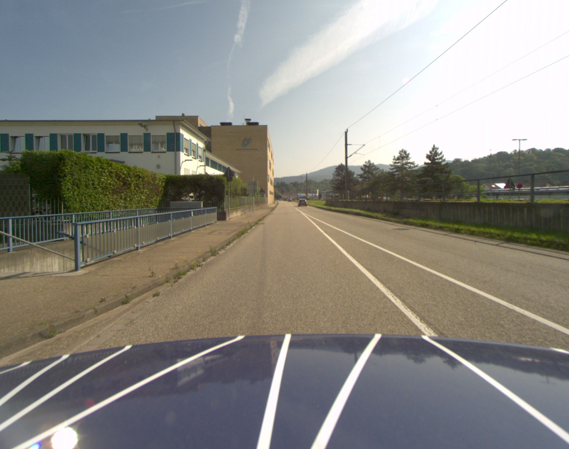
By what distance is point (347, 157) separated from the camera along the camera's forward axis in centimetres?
3367

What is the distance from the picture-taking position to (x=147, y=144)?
2272 centimetres

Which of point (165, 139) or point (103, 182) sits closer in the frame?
point (103, 182)

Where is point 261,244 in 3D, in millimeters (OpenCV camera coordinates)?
(-849, 747, 10333)

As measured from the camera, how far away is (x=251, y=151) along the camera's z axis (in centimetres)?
5992

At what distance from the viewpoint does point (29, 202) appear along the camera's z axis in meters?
9.81

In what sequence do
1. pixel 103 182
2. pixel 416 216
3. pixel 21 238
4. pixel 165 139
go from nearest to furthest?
pixel 21 238 → pixel 103 182 → pixel 416 216 → pixel 165 139

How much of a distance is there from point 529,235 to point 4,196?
18.1 metres

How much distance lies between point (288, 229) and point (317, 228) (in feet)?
5.20

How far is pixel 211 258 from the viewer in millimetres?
7773

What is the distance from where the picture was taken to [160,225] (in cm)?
931

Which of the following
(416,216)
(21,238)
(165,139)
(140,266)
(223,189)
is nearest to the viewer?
(140,266)

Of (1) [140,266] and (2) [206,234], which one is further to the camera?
(2) [206,234]

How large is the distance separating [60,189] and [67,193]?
31 cm

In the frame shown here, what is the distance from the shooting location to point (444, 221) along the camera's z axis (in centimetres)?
1313

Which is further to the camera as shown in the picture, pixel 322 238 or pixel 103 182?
pixel 103 182

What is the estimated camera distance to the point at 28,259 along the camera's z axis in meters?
8.08

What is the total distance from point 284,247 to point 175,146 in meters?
17.8

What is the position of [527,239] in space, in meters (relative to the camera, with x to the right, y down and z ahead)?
(7.44, 0.43, 8.10)

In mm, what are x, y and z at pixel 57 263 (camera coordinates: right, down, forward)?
(-7514, 1281, 9116)

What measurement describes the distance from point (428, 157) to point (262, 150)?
112 ft

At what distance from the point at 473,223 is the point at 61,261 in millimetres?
15781

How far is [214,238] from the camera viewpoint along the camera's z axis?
447 inches
